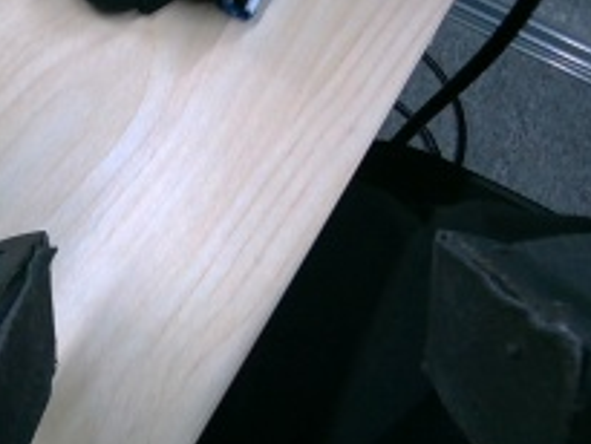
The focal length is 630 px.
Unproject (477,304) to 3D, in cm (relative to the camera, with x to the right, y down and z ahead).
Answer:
(2.4, 1.1, 8.8)

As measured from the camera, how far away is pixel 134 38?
153 millimetres

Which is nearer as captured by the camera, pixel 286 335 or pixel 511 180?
pixel 286 335

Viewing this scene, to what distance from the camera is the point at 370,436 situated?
240 mm

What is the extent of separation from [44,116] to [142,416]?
0.07 meters

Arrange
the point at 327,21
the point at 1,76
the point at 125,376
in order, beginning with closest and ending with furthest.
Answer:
1. the point at 125,376
2. the point at 1,76
3. the point at 327,21

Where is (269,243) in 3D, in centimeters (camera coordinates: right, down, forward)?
(-0.6, 0.5, 13.5)

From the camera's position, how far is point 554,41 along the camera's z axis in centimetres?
114.0

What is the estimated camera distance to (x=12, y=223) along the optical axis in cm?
12.2

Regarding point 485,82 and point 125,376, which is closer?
point 125,376

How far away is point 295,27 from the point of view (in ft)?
0.56

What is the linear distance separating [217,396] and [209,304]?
19mm

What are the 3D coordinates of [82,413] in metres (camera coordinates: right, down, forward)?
(-0.039, 0.035, 0.108)

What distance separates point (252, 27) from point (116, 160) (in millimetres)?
55

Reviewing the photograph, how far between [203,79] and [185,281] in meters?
0.05

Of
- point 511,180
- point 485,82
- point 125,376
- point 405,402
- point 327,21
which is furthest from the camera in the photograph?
point 485,82

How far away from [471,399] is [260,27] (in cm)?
11.2

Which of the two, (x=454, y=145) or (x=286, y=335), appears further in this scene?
(x=454, y=145)

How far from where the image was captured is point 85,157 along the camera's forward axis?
0.438 feet

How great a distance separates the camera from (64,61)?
0.14 m

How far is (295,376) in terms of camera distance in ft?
0.81

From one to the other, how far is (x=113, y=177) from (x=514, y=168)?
92.2 cm

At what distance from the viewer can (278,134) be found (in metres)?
0.15
